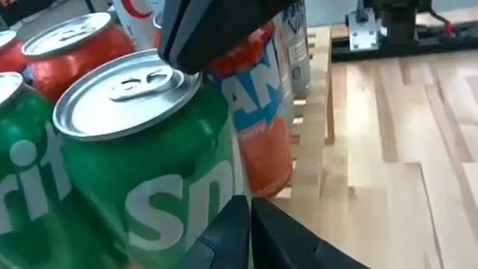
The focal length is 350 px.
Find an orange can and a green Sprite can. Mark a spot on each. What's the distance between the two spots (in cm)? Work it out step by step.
Orange can: pixel (263, 115), depth ≈ 18.3 cm
Green Sprite can: pixel (145, 158), depth ≈ 10.5 cm
Offset across the image ≈ 5.0 cm
Depth offset = 18.3 − 10.5 = 7.8 cm
Total distance = √(offset across the image² + depth offset²) = √(5.0² + 7.8²) = 9.3 cm
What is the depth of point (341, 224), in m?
0.393
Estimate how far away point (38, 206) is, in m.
0.154
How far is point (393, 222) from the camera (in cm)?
38.0
